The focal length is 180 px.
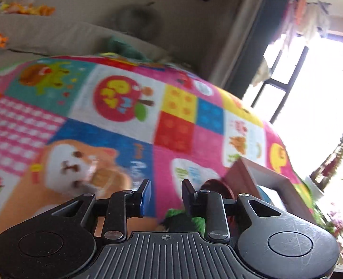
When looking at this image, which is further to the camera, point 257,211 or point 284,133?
point 284,133

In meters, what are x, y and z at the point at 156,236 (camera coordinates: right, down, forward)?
(-0.005, 0.037, 0.060)

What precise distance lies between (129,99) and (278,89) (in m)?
3.045

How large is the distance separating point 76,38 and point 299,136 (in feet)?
9.130

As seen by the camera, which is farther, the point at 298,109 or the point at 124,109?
the point at 298,109

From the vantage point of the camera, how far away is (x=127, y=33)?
39.20 inches

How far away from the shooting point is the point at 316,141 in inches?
70.41

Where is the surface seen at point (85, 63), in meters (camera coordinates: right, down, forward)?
(-0.230, -0.207, 0.409)

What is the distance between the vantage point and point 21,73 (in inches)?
12.09

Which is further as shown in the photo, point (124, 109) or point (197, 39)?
point (197, 39)

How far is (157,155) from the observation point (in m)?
0.364

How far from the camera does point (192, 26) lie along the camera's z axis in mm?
1123

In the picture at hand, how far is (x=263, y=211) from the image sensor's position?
0.254 feet

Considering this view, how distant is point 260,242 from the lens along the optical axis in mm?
53

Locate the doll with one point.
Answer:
(215, 187)

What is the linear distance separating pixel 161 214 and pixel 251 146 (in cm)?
41.1

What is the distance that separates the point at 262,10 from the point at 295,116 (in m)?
2.016

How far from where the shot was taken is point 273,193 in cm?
30.2
